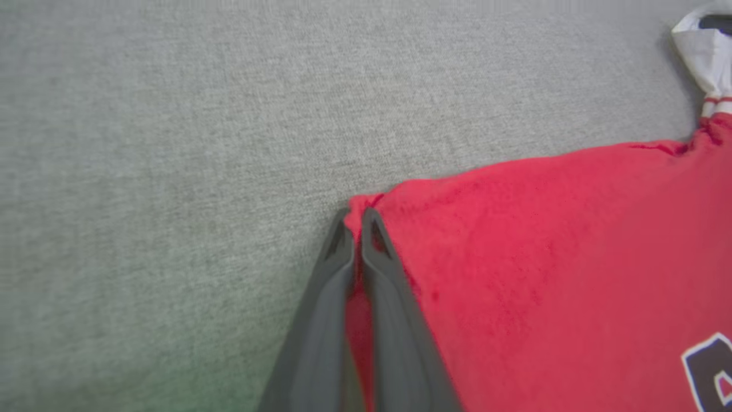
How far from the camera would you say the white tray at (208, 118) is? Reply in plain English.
I can't find the white tray in this picture.

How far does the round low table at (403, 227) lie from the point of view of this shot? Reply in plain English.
I don't see any round low table in this image.

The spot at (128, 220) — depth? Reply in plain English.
86 millimetres from the camera.

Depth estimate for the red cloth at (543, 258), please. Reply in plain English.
Looks like 114 millimetres.

